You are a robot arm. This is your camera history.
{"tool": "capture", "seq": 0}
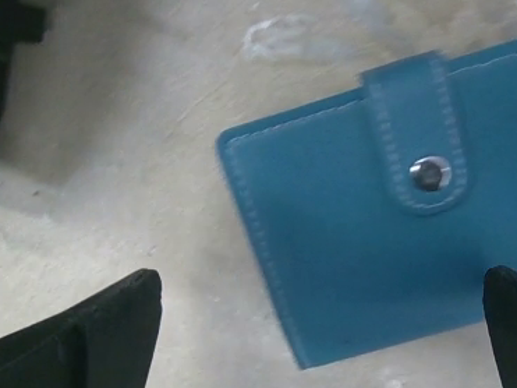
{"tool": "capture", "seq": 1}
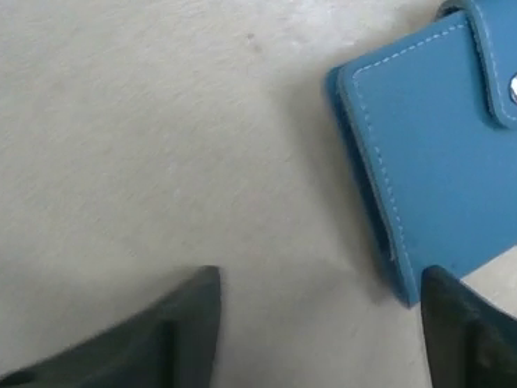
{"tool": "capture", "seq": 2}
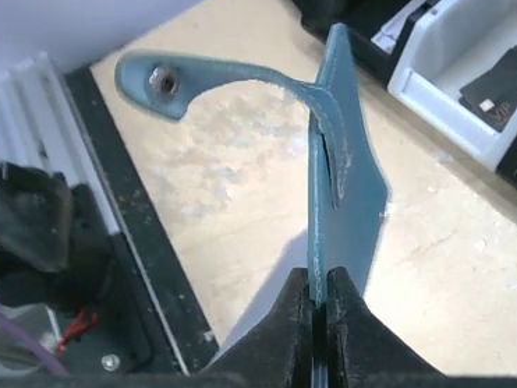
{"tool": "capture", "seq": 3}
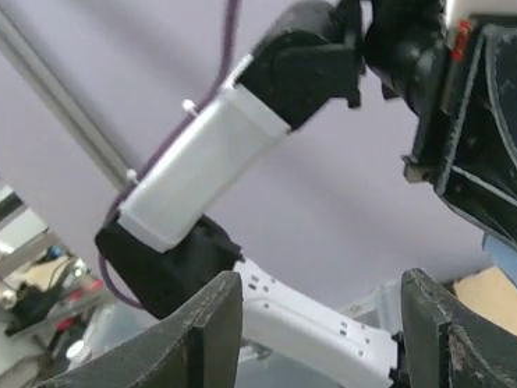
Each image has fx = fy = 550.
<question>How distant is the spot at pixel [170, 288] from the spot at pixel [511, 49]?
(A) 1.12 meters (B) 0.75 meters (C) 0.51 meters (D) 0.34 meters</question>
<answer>(D)</answer>
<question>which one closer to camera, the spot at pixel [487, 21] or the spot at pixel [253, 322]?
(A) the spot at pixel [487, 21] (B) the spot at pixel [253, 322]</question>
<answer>(A)</answer>
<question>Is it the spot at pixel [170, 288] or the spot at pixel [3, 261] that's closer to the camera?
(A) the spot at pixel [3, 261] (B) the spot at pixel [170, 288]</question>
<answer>(B)</answer>
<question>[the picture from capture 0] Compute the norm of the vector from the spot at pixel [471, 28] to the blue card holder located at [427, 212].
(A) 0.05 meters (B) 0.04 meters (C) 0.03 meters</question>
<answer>(A)</answer>
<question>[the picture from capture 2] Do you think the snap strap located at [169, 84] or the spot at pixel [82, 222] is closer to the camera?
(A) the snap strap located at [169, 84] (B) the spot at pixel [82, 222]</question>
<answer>(A)</answer>
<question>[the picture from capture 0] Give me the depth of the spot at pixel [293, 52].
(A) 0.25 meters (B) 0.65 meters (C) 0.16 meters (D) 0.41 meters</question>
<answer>(C)</answer>
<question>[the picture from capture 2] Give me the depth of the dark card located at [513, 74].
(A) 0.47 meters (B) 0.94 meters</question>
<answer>(A)</answer>
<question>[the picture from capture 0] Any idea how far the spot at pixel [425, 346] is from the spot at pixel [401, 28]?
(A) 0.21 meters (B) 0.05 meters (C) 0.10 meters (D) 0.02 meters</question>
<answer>(C)</answer>
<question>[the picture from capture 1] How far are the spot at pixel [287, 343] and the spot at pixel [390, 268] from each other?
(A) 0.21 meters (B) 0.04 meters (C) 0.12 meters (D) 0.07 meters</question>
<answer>(B)</answer>
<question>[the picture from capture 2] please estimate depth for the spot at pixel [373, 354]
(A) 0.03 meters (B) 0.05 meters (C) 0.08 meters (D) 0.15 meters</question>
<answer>(C)</answer>
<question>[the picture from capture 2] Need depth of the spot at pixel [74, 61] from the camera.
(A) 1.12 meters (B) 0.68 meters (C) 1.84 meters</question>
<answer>(B)</answer>
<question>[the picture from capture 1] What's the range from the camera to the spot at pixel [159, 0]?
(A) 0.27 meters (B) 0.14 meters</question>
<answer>(B)</answer>
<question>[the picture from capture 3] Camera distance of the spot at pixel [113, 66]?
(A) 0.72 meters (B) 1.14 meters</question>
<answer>(A)</answer>
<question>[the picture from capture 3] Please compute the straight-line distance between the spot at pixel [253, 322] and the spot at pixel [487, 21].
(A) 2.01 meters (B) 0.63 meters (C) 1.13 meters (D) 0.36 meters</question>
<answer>(D)</answer>
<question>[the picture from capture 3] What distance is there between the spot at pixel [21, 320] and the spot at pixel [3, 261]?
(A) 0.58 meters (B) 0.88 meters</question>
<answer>(A)</answer>
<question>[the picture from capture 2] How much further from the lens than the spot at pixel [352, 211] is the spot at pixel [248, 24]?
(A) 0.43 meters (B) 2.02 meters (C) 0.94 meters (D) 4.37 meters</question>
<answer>(A)</answer>
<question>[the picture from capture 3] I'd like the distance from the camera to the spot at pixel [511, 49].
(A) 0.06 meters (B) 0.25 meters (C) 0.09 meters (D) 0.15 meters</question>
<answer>(B)</answer>
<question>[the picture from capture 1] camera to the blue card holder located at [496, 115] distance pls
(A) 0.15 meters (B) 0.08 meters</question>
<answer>(A)</answer>
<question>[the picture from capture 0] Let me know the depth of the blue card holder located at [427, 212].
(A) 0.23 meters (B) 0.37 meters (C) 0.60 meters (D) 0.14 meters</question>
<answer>(D)</answer>
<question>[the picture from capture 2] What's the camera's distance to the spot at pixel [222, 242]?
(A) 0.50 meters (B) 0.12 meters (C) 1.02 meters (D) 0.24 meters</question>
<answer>(A)</answer>
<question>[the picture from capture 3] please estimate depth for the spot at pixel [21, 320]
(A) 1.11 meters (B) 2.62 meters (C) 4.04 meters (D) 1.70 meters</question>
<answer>(D)</answer>
